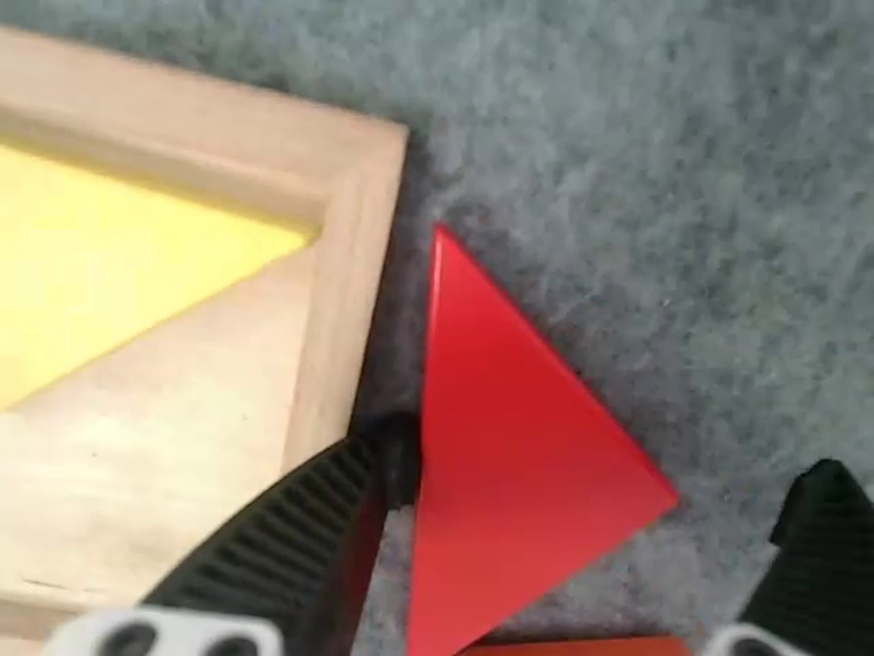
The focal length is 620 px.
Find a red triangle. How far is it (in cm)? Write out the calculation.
Location: (514, 451)
Opposite edges: (421, 441), (646, 455)
Span in pixels = √((646 - 421)² + (455 - 441)²) = 225 px
Actual span ≈ 4.1 cm
Distance from the camera = focal length × actual span / span in pixels = 620 × 4.1 / 225 = 11.3 cm
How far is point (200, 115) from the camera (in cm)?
8.8
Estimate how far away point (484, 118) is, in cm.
9.7
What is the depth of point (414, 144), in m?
0.099
